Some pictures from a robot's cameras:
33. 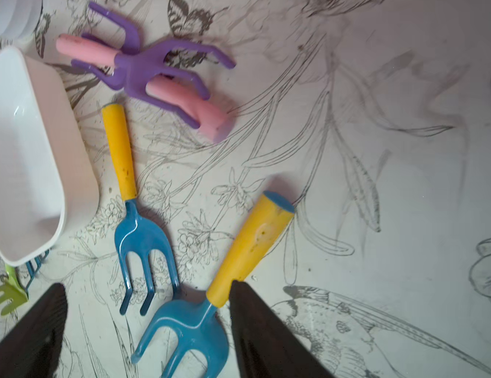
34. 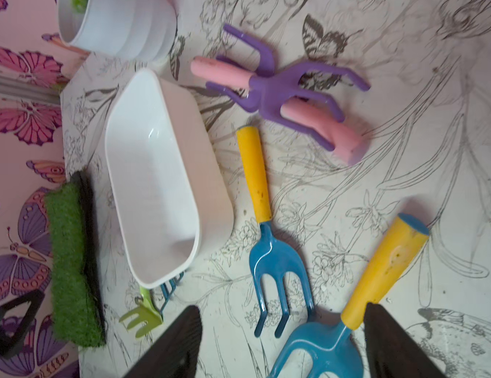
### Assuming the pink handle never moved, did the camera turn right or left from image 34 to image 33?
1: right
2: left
1

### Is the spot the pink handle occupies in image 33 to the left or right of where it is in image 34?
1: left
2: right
1

